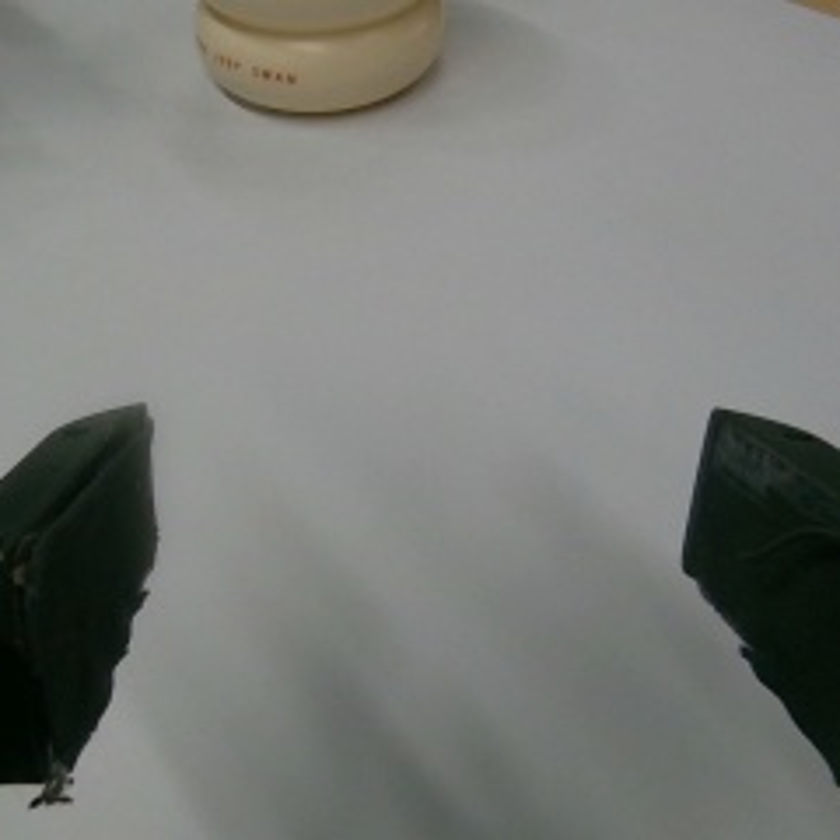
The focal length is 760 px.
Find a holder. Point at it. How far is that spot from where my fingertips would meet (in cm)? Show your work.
Where the fingertips would meet: pixel (405, 463), depth ~ 11.2 cm
Holder: pixel (316, 54), depth ~ 27.6 cm
Forward = object depth - fingertip depth = 27.6 - 11.2 = 16.4 cm
Right of the fingertips ~ -1.9 cm
Down from the fingertips ~ -14.0 cm
Distance = sqrt(forward**2 + right**2 + down**2) = sqrt(16.4**2 + (-1.9)**2 + (-14.0)**2) = 21.6 cm
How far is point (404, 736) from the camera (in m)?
0.158
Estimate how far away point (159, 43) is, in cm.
34.6
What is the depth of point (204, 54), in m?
0.299
